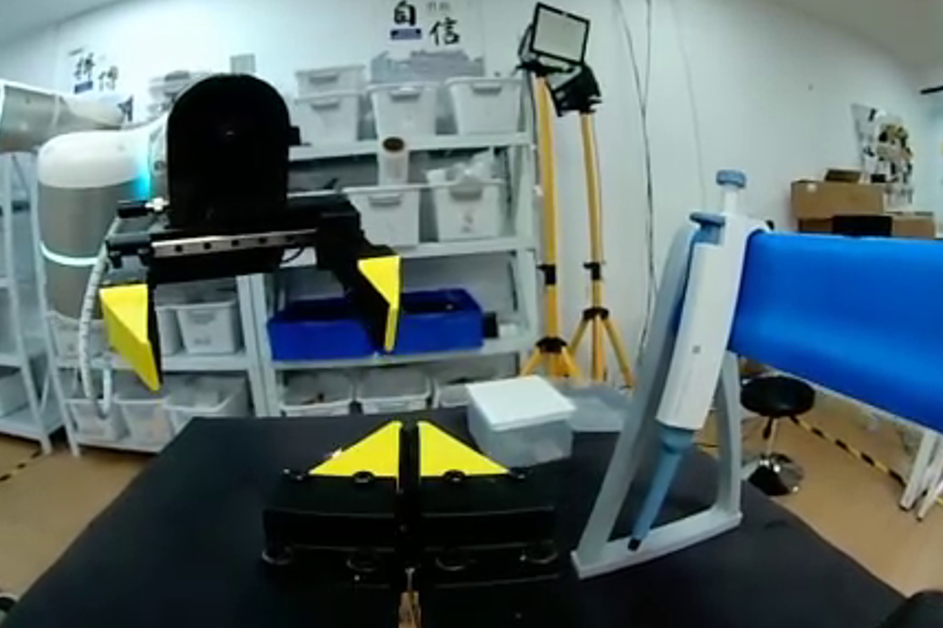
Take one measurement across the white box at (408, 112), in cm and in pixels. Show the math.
Physical size ≈ 24.1 cm
Edges: (375, 112), (435, 112)
Size in pixels = 435 - 375 = 60 px
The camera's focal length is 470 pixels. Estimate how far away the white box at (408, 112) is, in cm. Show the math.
Distance from the camera = focal length × physical size / size in pixels = 470 × 24.1 / 60 = 188.8 cm
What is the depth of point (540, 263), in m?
1.77
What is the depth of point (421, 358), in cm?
179.2
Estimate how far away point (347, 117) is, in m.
1.85
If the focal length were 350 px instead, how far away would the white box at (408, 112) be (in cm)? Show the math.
Distance from the camera = focal length × physical size / size in pixels = 350 × 24.1 / 60 = 140.6 cm
